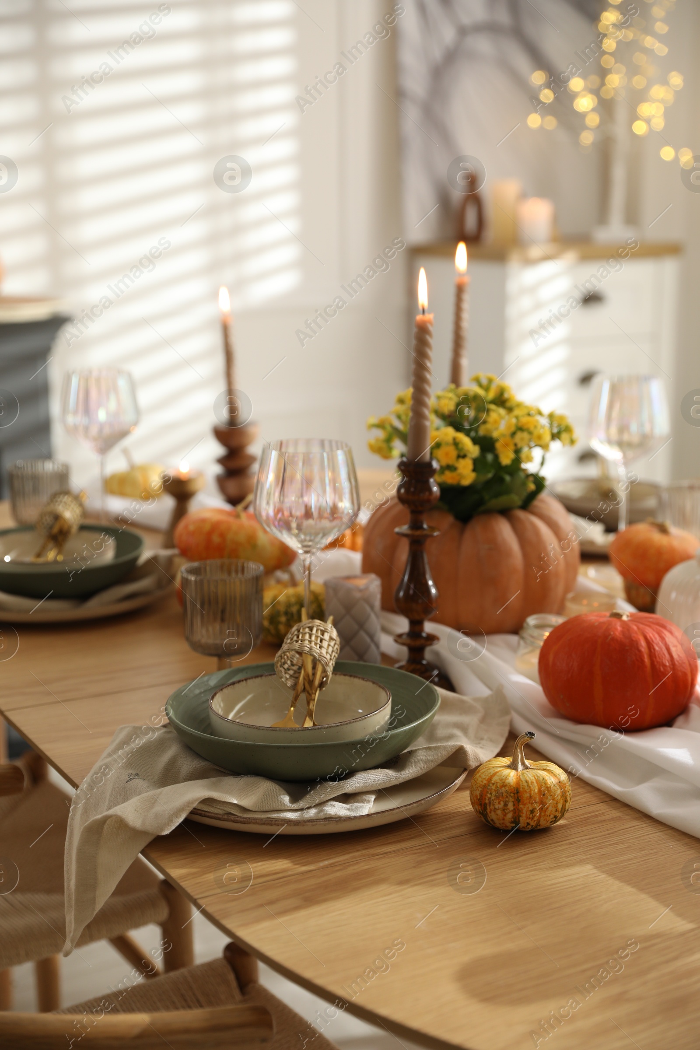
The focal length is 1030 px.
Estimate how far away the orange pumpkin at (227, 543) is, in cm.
141.6
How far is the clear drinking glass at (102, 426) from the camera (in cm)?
164.2
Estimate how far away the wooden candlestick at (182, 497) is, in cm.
167.9
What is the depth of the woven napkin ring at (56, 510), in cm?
148.2
